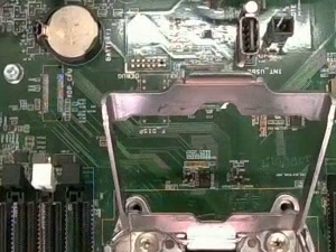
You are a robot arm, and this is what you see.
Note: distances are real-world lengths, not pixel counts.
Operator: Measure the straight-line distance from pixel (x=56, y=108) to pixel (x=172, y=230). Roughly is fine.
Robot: 0.06 m
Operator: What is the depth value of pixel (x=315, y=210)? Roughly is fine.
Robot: 0.16 m
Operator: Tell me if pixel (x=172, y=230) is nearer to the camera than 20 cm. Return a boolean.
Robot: true
